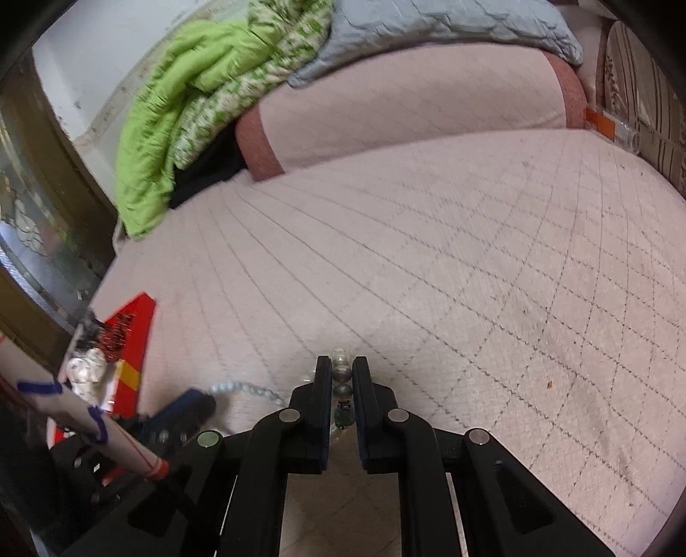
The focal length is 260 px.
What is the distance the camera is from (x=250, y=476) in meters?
0.05

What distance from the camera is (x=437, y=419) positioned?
5.24 inches

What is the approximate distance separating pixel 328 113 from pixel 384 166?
17.9 cm

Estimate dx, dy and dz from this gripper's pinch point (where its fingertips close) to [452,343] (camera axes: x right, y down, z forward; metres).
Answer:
(0.074, -0.005, 0.031)

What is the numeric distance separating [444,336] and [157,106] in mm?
781

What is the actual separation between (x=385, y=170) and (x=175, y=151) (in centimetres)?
57.0

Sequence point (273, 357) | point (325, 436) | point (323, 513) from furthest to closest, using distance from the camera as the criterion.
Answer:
point (273, 357)
point (323, 513)
point (325, 436)

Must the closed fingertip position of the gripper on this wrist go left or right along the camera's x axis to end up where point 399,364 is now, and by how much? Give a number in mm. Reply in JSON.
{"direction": "right", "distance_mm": 39}

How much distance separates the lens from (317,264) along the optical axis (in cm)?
25.6

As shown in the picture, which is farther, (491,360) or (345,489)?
(491,360)

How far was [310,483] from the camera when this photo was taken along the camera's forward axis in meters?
0.13

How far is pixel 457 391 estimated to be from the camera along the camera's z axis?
139 millimetres

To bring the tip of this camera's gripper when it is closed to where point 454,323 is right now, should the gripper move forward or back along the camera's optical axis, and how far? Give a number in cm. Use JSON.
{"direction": "forward", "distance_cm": 3.9}

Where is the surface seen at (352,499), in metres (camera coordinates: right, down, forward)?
(0.008, 0.115, 0.116)

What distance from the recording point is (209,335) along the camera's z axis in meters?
0.24

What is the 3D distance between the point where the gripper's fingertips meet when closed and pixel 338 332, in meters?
0.07

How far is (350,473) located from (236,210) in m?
0.45

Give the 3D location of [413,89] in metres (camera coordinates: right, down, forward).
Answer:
(0.134, -0.369, 0.350)

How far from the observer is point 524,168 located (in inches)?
9.74

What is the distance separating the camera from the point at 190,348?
0.24 metres

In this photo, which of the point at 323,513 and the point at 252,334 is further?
the point at 252,334

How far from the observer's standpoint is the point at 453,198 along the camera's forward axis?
25.3 cm

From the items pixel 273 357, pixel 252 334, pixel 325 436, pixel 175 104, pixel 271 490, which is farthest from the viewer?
pixel 175 104

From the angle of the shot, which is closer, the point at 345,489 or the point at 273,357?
the point at 345,489

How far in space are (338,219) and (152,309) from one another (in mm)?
289

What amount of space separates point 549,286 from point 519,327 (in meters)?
0.05

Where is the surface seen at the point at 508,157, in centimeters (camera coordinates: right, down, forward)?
(23.9, -19.6, 27.5)
